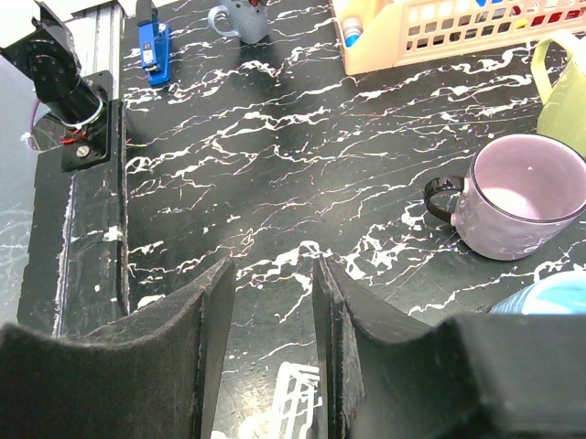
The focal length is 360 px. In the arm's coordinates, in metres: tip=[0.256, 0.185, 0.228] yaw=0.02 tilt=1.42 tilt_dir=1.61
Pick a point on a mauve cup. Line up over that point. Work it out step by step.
Mauve cup: at (524, 185)
Spot straight below the gripper: (318, 358)
Offset right in the image ≈ 0.205 m
Offset up in the image ≈ 0.137 m
Image right, in the arm's axes = (cos(yaw), sin(yaw)) = (cos(0.02), sin(0.02)) = (1.000, 0.020)
Image up, in the arm's axes = (-sin(yaw), cos(yaw)) = (-0.020, 1.000)
Move = offset right × image right + offset up × image up = 0.205 × (1.000, 0.020) + 0.137 × (-0.020, 1.000) = (0.202, 0.141) m
Target = tip + move = (0.256, 0.185) + (0.202, 0.141) = (0.458, 0.326) m
Length of the move = √(0.202² + 0.141²) = 0.246 m
Lined up before the move (within 0.02 m)? 0.246 ≥ 0.02, so no
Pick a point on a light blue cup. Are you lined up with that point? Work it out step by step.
Light blue cup: at (560, 293)
Spot straight below the gripper: (318, 358)
Offset right in the image ≈ 0.179 m
Offset up in the image ≈ 0.021 m
Image right, in the arm's axes = (cos(yaw), sin(yaw)) = (cos(0.02), sin(0.02)) = (1.000, 0.020)
Image up, in the arm's axes = (-sin(yaw), cos(yaw)) = (-0.020, 1.000)
Move = offset right × image right + offset up × image up = 0.179 × (1.000, 0.020) + 0.021 × (-0.020, 1.000) = (0.179, 0.025) m
Target = tip + move = (0.256, 0.185) + (0.179, 0.025) = (0.435, 0.210) m
Length of the move = √(0.179² + 0.025²) = 0.181 m
Lined up (within 0.02 m)? 0.181 ≥ 0.02, so no
